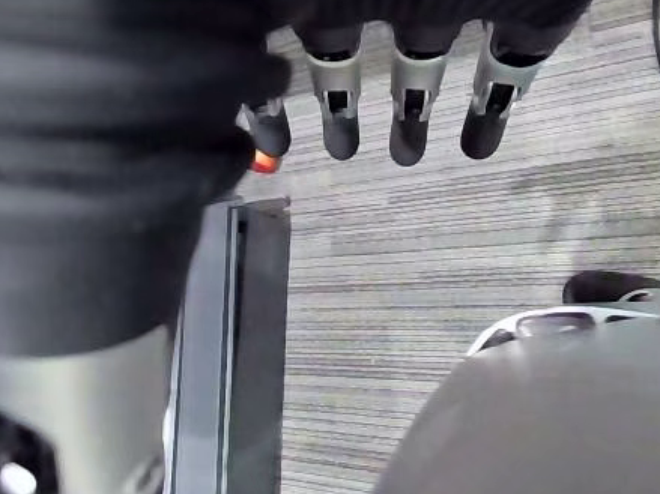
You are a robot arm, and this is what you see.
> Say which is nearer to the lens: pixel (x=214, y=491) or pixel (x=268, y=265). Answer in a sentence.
Pixel (x=214, y=491) is closest.
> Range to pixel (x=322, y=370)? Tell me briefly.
About 24.8 in from the camera.
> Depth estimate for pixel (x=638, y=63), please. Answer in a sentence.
The camera is 20.1 in from pixel (x=638, y=63).
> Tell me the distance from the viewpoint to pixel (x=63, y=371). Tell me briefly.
About 2.4 in.
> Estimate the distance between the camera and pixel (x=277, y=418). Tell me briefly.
Approximately 25.0 in.
